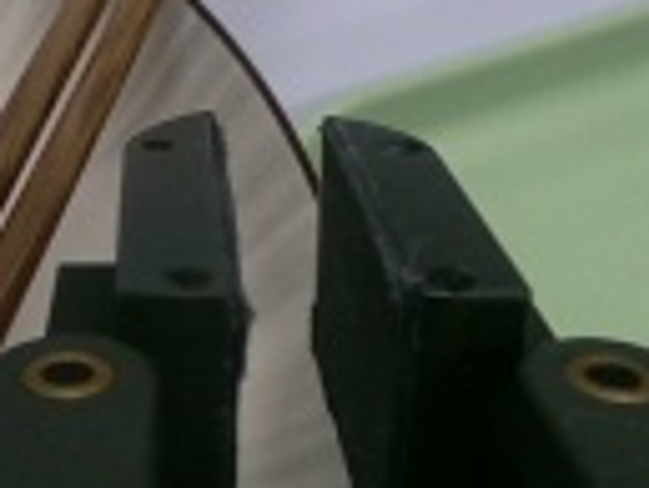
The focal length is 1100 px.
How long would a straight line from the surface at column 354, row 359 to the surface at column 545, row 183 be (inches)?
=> 4.0 in.
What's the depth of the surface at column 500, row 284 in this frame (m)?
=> 0.079 m.
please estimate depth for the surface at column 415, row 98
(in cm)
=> 17.8 cm.
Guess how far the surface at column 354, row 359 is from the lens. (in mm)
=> 90 mm.
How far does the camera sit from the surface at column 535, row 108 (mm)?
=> 190 mm.
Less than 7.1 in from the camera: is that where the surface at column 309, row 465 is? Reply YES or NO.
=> YES.
